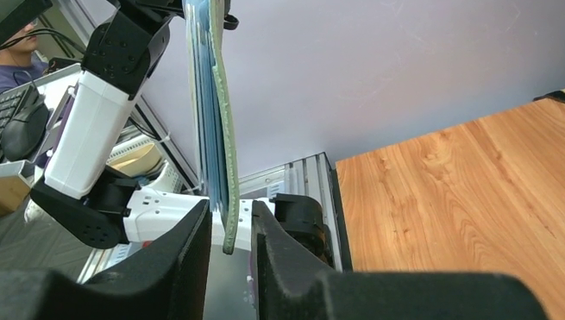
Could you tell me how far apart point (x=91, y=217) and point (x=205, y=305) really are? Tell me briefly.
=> About 261 mm apart.
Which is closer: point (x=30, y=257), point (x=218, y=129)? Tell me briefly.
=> Pretty sure it's point (x=218, y=129).
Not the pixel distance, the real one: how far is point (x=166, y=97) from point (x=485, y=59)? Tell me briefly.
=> Close to 585 mm.
